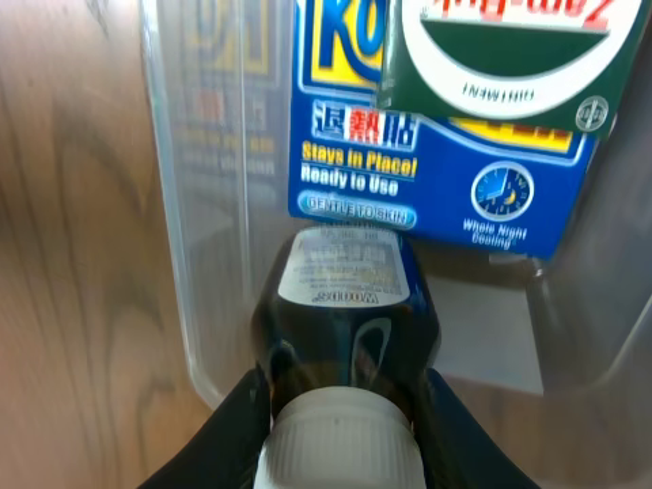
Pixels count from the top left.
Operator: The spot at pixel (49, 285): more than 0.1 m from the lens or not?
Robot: yes
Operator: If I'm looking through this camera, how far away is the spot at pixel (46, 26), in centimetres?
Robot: 19.7 cm from the camera.
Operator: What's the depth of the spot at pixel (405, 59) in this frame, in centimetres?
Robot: Around 11.6 cm.
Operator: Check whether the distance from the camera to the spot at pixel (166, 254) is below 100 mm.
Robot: no
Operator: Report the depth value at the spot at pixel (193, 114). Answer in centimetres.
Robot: Somewhere near 20.1 cm.
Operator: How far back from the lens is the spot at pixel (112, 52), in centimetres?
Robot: About 19.6 cm.
